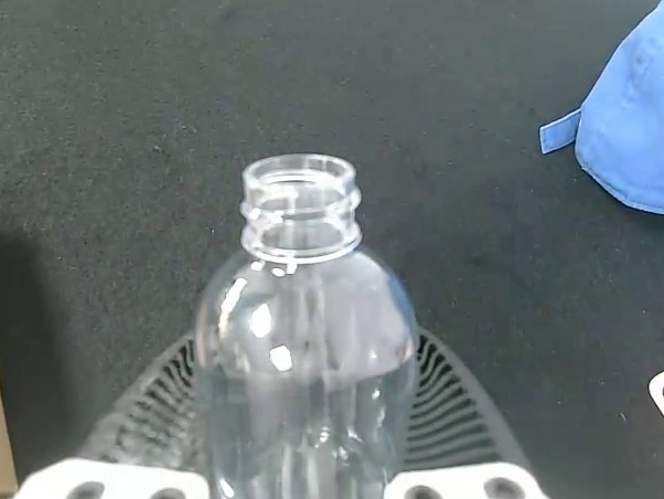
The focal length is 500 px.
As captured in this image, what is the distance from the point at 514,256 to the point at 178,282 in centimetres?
18.1

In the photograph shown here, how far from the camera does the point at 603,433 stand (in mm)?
236

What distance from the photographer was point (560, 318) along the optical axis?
0.26m

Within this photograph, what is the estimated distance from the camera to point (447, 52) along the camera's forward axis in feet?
1.06

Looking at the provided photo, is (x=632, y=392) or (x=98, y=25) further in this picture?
(x=98, y=25)

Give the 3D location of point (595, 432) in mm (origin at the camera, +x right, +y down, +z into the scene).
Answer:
(127, 88, 236)

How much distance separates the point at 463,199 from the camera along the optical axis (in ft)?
0.93

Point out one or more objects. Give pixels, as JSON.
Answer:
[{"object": "clear open-necked bottle", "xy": [304, 319]}]

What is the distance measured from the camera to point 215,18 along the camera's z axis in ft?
1.10

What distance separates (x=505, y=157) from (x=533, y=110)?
0.04 metres

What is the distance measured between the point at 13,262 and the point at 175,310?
0.09 meters

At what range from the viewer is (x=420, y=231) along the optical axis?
276mm

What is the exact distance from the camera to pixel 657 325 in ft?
0.84

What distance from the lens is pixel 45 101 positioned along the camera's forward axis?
0.31 metres

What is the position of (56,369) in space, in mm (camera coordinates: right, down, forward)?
(-133, 58, 246)

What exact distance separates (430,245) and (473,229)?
2.7 centimetres
